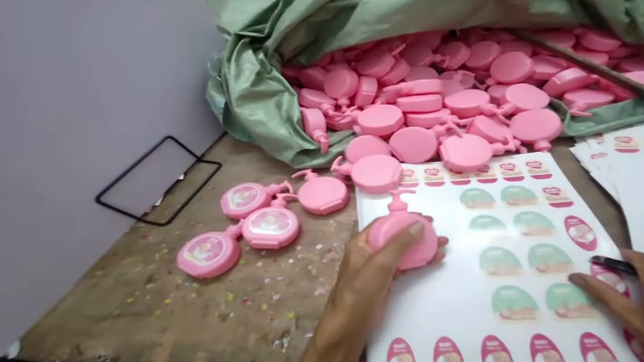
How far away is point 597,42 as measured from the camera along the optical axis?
42.2cm

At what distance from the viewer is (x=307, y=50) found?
0.50 metres

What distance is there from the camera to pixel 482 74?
0.50 m

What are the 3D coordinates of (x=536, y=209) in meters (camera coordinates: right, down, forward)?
(0.245, 0.044, 0.328)

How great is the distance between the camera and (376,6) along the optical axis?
1.219ft

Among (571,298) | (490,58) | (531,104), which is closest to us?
(571,298)

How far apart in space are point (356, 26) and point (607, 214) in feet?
1.45

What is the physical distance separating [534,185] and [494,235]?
10.5 cm

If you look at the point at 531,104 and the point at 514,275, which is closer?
the point at 514,275

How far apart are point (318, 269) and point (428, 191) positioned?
181mm

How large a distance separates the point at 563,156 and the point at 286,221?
1.304 ft

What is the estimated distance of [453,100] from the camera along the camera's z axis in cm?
43.8

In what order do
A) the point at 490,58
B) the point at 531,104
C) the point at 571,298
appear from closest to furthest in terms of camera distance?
the point at 571,298 → the point at 531,104 → the point at 490,58

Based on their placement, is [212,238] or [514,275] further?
[212,238]

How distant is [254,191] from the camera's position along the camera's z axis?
46.3 centimetres

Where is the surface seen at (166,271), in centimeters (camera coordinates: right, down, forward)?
(-18.9, 14.8, 45.1)

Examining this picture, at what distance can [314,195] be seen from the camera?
1.399 feet

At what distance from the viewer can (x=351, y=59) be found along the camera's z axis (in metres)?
0.53

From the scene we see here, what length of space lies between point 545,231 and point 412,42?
476 mm

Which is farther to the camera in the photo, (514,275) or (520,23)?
(520,23)

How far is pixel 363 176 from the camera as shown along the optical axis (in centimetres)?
39.4

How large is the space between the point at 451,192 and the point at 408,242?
13.9 cm

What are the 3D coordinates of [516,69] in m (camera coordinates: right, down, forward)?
(0.319, -0.242, 0.446)
